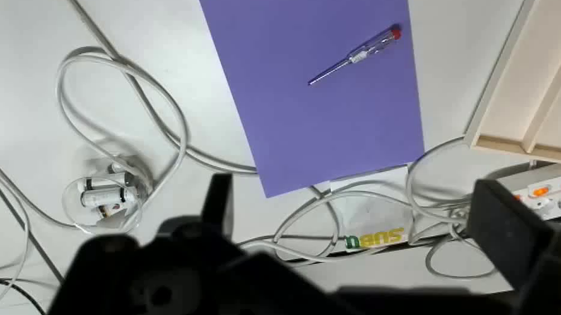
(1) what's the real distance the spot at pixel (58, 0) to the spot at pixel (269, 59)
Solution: 11.2 inches
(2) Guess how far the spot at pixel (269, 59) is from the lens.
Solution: 23.9 inches
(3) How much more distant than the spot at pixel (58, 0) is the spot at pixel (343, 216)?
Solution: 7.4 inches
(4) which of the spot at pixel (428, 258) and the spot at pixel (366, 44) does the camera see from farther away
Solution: The spot at pixel (428, 258)
